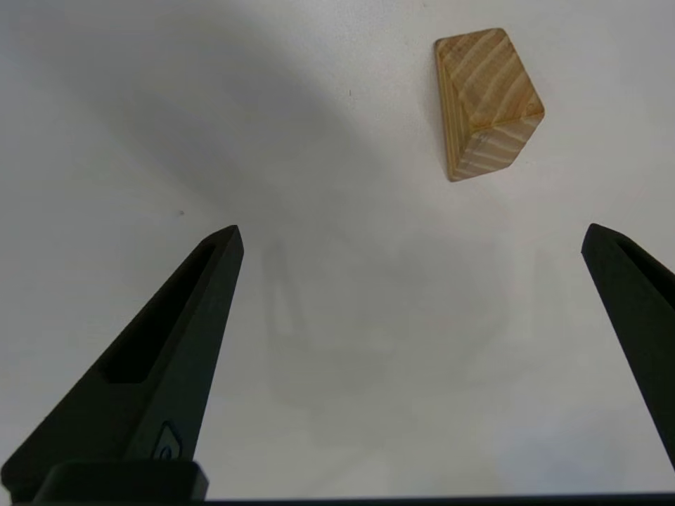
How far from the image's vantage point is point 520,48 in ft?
0.484

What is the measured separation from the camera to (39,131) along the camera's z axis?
0.136 metres

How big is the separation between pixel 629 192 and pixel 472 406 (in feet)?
0.402

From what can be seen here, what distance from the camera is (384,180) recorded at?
0.160 m

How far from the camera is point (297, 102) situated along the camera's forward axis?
14.4 cm

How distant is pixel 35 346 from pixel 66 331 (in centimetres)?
1.2

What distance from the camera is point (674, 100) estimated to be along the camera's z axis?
0.165m

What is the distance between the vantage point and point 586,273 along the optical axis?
0.638 feet

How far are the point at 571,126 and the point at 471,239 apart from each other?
0.185ft

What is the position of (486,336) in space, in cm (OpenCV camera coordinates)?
(6.8, 3.8, 20.0)

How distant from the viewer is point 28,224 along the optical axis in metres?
0.147

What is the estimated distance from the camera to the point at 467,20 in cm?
14.1

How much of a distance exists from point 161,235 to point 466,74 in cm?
11.1

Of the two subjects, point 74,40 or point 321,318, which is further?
point 321,318

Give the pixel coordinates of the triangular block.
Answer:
(487, 102)

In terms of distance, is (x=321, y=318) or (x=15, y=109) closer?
(x=15, y=109)

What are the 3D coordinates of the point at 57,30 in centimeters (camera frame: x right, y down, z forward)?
(-7.3, -5.8, 12.7)

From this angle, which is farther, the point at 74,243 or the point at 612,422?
the point at 612,422
